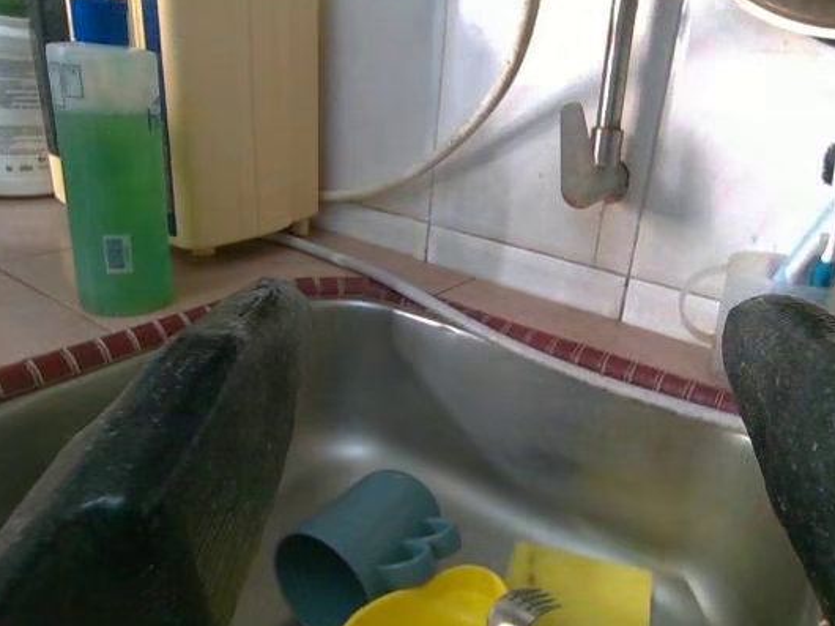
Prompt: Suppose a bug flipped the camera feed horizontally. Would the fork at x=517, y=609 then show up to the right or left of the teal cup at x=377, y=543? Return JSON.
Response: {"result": "left"}

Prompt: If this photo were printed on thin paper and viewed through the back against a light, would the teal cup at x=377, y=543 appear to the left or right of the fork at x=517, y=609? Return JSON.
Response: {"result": "right"}

